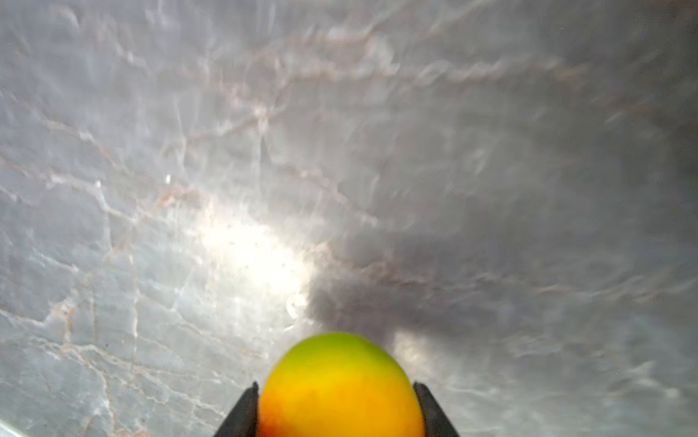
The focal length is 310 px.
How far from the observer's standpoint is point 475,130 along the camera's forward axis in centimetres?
11.0

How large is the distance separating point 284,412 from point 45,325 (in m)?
0.16

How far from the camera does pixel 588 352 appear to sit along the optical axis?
11.9 cm

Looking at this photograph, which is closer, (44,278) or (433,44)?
(433,44)

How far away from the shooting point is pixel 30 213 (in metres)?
0.13

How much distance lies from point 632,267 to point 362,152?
10.1 centimetres

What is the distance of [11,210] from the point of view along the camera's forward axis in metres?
0.14

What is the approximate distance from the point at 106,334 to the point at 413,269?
0.484 feet

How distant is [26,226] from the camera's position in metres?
0.14

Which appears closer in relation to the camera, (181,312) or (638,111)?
(638,111)

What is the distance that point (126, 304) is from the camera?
0.447 ft

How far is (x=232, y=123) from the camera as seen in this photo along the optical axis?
0.12 m

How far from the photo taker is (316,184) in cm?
11.8

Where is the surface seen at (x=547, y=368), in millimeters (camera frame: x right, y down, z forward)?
(76, 54, 121)

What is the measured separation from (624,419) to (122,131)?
0.23 metres

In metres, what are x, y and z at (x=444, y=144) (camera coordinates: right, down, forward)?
(0.034, -0.024, 0.112)

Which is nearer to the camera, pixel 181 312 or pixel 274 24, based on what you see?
pixel 274 24

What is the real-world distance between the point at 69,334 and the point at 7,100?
0.340 ft

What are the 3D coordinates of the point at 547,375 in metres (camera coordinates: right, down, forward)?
(0.076, 0.057, 0.122)

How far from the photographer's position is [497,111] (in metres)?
0.11

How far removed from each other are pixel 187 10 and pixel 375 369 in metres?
0.13
